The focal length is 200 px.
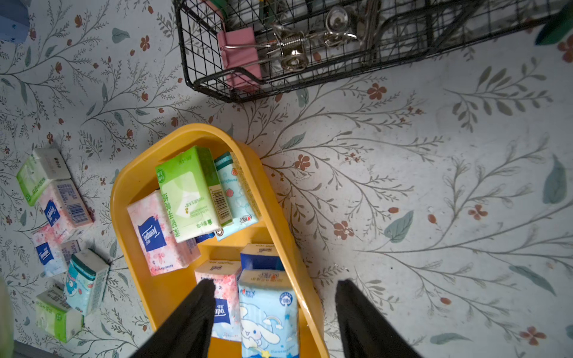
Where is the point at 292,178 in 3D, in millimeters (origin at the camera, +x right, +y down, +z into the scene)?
(17, 3, 220)

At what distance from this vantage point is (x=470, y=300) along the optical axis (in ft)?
0.594

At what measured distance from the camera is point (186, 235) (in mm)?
190

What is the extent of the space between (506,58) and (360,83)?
10.8cm

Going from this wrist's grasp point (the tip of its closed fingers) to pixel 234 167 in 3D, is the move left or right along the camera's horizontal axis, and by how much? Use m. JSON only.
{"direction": "left", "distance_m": 0.046}

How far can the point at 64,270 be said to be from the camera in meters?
0.315

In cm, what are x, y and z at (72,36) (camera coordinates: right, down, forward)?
(-31.0, -19.6, 30.3)

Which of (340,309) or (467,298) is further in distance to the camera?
(467,298)

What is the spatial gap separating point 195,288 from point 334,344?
212mm

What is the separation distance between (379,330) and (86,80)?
437 mm

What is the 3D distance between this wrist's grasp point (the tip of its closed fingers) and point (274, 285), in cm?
8.6

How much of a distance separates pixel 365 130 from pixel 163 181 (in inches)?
7.90

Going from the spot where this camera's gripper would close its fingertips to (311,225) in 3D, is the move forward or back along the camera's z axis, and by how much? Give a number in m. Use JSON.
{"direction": "forward", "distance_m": 0.124}

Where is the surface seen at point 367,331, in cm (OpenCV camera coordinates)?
(2.9, 4.7, 6.5)

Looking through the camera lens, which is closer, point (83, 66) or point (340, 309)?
point (340, 309)

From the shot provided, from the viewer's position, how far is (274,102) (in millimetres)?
219

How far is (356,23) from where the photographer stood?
17.8 cm

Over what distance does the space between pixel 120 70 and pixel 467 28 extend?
392mm

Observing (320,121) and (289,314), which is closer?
(289,314)

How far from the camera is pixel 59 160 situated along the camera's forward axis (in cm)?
32.4

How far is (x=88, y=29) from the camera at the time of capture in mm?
292

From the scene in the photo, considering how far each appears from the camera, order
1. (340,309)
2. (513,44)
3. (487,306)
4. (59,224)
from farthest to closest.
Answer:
(59,224), (487,306), (513,44), (340,309)

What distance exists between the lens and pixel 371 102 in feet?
0.625

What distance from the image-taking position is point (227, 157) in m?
0.209

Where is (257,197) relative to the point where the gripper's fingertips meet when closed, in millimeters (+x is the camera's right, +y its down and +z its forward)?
(-16, -34, 65)

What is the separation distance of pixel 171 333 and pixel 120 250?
0.333 meters

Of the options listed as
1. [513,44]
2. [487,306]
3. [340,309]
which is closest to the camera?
[340,309]
